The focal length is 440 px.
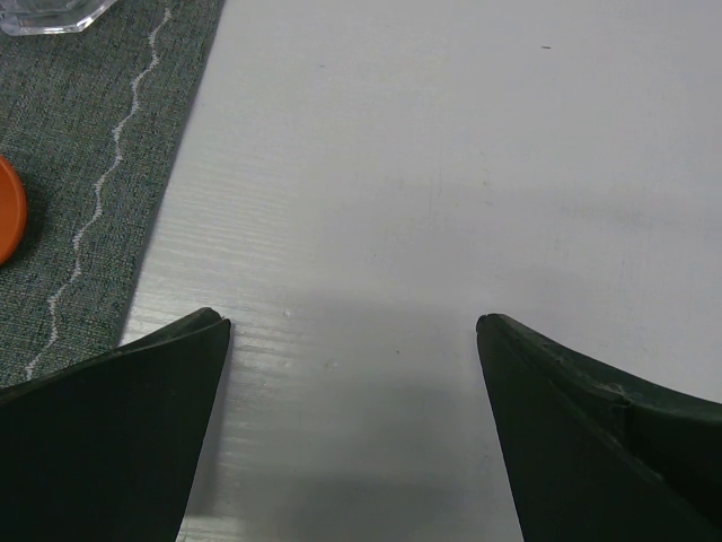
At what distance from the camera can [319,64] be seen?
18.9cm

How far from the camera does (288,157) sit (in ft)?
0.571

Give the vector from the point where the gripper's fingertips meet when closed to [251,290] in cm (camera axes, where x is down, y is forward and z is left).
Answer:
(-1.0, 0.8, 3.6)

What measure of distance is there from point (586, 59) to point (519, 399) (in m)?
0.177

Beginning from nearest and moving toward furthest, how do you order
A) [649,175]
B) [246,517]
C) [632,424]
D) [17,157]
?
[632,424] → [246,517] → [17,157] → [649,175]

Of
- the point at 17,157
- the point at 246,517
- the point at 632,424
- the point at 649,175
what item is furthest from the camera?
the point at 649,175

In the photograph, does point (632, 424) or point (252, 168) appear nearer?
point (632, 424)

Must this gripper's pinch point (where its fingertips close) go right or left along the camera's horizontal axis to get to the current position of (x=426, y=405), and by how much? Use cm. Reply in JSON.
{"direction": "right", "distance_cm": 2.7}

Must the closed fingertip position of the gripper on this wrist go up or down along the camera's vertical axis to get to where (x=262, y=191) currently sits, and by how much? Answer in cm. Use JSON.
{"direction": "up", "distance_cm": 4.8}

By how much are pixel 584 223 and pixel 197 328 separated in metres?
0.155

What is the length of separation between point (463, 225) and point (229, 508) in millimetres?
129

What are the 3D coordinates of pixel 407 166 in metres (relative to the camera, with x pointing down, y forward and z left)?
(-0.041, 0.180, -0.020)

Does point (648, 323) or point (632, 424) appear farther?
point (648, 323)

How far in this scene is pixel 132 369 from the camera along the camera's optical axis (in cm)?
9.2

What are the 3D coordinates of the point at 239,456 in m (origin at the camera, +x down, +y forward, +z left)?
(0.061, 0.142, 0.038)

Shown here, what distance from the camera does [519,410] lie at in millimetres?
114

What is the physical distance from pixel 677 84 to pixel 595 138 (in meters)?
0.060

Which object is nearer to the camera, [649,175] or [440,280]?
[440,280]

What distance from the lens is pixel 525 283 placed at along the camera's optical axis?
17.2cm

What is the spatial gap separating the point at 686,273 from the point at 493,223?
0.085 metres

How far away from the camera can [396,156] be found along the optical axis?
180 millimetres

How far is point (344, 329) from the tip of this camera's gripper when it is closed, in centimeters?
0.9

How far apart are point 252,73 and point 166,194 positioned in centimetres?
6.3

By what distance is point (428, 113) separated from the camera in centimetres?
18.8

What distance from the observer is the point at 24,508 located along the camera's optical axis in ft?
0.208

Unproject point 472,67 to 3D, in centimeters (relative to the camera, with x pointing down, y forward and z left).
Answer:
(-9.0, 19.9, -5.1)

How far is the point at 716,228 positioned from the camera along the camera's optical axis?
0.191 m
